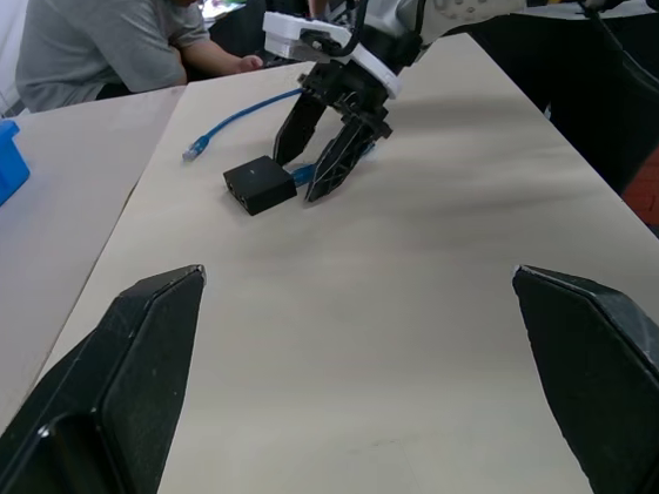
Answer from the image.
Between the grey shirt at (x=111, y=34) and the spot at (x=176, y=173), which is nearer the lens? the spot at (x=176, y=173)
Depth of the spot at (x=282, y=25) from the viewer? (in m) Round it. 0.32 metres
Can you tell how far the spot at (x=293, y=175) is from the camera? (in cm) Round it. 39 centimetres
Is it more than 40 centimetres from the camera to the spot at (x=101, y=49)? yes
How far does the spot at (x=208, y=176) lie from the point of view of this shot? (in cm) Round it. 43 centimetres
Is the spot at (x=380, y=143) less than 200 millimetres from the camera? no
